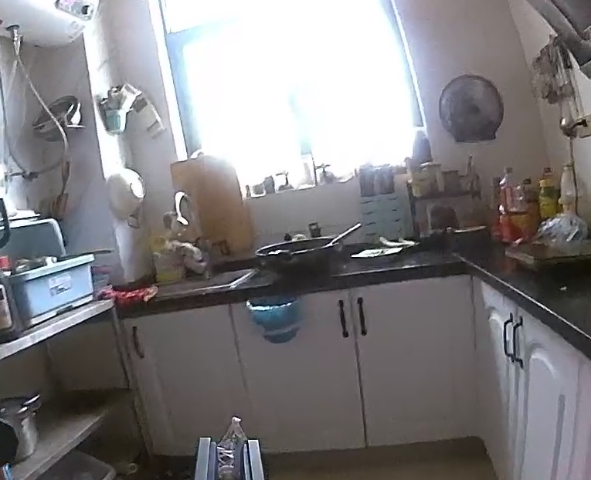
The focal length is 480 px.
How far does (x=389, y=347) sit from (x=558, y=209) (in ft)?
2.78

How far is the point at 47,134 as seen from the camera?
1778mm

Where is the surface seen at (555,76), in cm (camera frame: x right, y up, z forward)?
(103.3, 69.3, 159.8)

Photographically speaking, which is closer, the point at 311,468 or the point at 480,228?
the point at 311,468

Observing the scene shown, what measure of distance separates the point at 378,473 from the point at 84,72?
201.0cm

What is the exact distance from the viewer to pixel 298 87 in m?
2.17

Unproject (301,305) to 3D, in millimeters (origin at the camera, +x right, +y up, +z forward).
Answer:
(21, -216, 1553)

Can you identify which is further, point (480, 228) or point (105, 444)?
point (480, 228)

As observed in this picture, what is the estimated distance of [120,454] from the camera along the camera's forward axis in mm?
1516

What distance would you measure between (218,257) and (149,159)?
0.58 meters

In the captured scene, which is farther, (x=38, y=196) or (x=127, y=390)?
(x=38, y=196)

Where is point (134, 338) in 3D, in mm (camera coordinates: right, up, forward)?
(-590, -353, 1645)

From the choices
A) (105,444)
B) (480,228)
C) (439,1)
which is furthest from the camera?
(439,1)

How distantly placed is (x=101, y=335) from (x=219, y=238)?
0.70 metres

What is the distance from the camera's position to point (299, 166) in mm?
2178

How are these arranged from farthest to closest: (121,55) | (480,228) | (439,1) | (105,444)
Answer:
1. (121,55)
2. (439,1)
3. (480,228)
4. (105,444)

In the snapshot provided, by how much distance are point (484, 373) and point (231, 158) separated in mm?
1403

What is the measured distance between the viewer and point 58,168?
183.3 centimetres

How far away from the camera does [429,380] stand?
1.51m

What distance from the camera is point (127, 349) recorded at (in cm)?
163.5

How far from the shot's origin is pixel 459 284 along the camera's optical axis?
1480 mm

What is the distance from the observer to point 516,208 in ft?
5.30

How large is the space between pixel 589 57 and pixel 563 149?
584 mm
